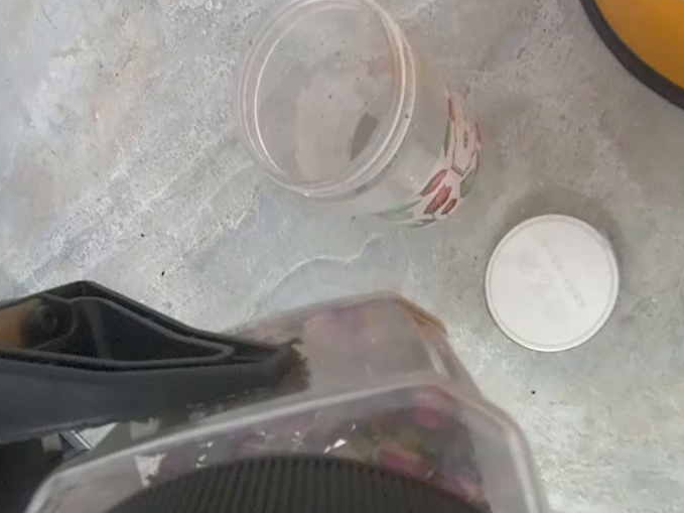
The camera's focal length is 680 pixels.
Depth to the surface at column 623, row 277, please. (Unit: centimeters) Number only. 33.3
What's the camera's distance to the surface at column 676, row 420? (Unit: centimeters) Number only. 31.8
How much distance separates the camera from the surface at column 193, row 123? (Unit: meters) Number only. 0.436
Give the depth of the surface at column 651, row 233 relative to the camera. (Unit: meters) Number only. 0.330
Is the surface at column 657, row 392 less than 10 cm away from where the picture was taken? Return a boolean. False
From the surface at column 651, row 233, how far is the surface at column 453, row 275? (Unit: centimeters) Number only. 9.7
